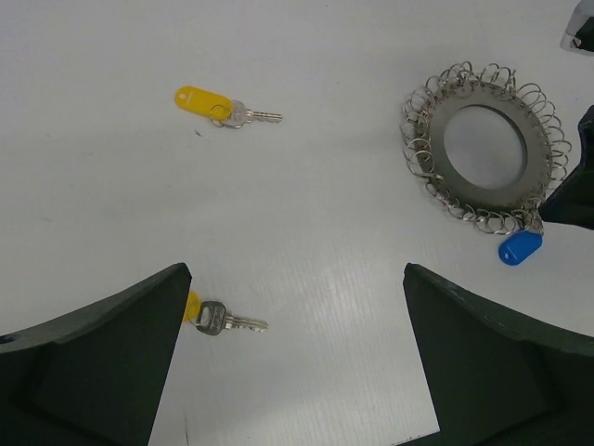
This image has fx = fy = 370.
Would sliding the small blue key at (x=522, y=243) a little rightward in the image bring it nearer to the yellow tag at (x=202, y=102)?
no
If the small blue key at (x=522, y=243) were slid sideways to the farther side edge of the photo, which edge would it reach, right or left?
left
